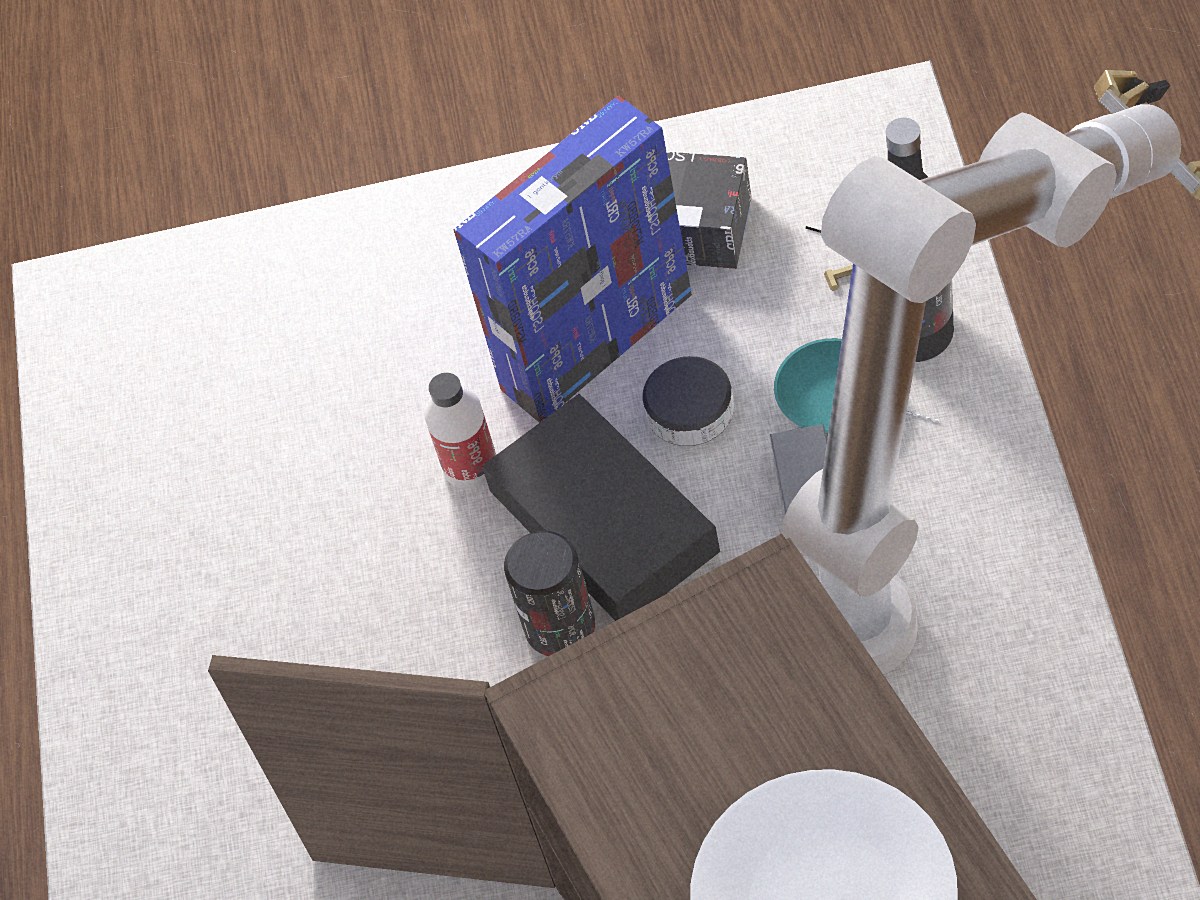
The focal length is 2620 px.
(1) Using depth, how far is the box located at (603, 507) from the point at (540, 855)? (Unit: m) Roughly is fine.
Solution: Roughly 0.4 meters.
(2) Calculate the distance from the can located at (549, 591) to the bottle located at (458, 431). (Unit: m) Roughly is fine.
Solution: Roughly 0.2 meters.
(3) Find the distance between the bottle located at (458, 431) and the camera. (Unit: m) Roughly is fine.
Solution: Roughly 2.4 meters.
